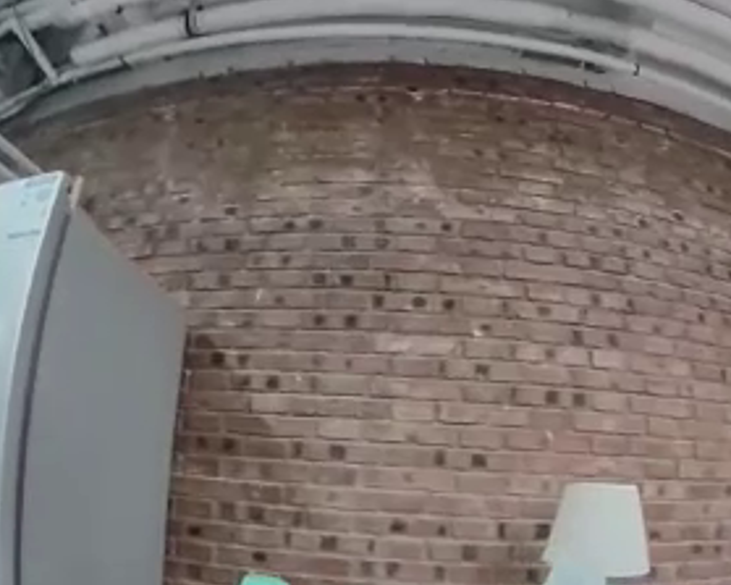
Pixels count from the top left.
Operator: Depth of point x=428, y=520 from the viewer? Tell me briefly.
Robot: Measured from the camera, point x=428, y=520 is 85.2 centimeters away.
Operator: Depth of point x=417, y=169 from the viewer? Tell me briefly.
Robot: Measured from the camera, point x=417, y=169 is 129.3 centimeters away.
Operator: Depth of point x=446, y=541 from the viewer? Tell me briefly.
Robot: Measured from the camera, point x=446, y=541 is 82.8 centimeters away.
